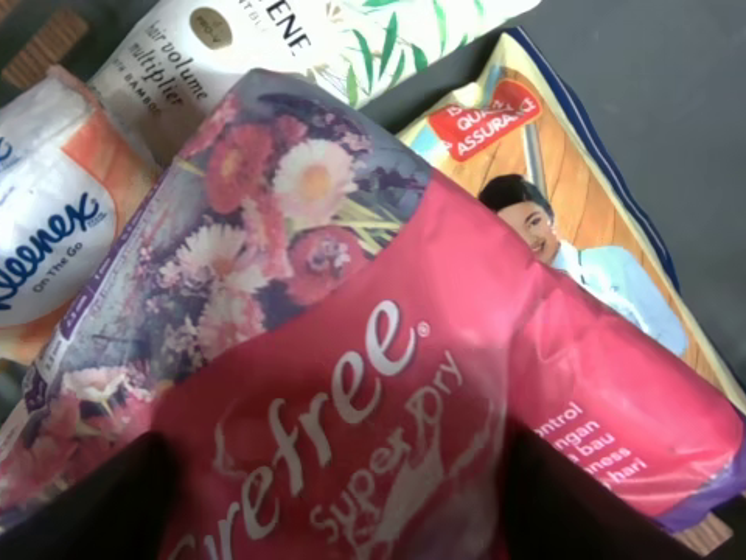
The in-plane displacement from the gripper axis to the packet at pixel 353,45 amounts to 0.8 cm to the right and 7.0 cm up.
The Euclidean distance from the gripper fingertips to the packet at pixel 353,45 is 10.0 cm.
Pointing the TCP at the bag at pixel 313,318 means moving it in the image up.
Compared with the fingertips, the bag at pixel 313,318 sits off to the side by 0.1 cm to the left.
